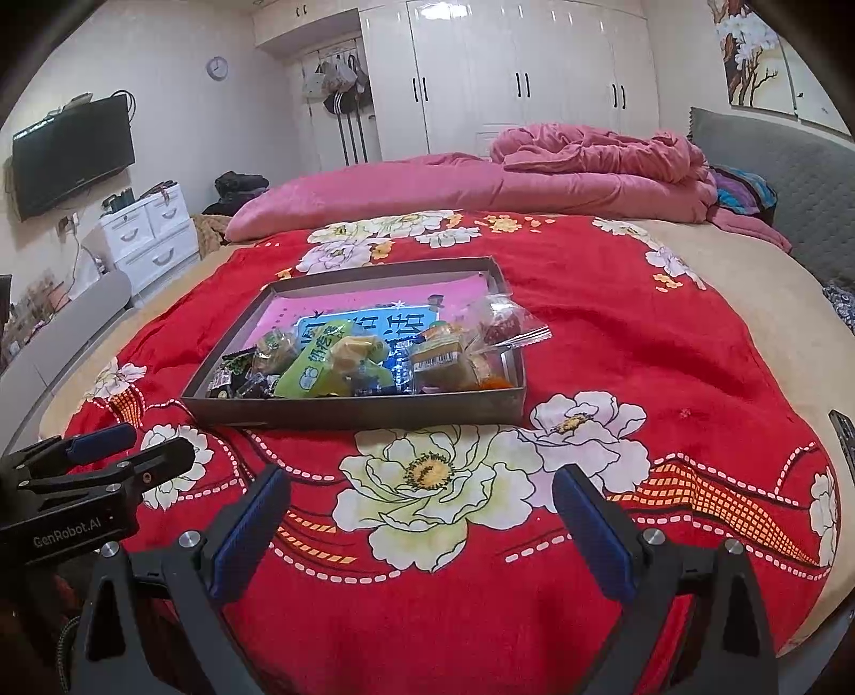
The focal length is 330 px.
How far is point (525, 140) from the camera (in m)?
0.809
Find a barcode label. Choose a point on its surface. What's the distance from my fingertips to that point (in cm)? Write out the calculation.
Where the fingertips would meet: at (426, 464), depth ≈ 12.9 cm
Barcode label: at (447, 358), depth ≈ 21.8 cm
Ahead = object depth - fingertip depth = 21.8 - 12.9 = 8.9 cm
Right of the fingertips ≈ 1.4 cm
Down from the fingertips ≈ -4.7 cm
Distance = √(ahead² + right² + down²) = √(8.9² + 1.4² + (-4.7)²) = 10.2 cm
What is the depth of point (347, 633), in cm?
12.9
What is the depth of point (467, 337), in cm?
24.2
